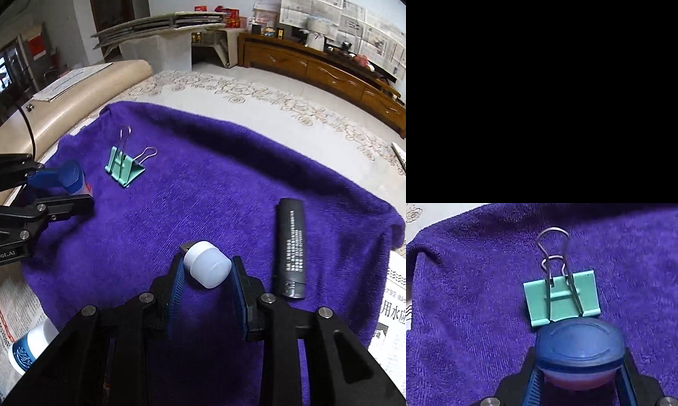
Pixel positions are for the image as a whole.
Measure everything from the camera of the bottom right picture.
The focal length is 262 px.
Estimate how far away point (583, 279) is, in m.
0.149
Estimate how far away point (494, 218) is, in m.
0.174
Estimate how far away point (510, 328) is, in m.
0.152
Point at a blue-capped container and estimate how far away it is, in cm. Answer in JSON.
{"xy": [580, 346], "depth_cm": 9.5}
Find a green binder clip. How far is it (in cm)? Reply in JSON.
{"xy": [561, 298], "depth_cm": 14.9}
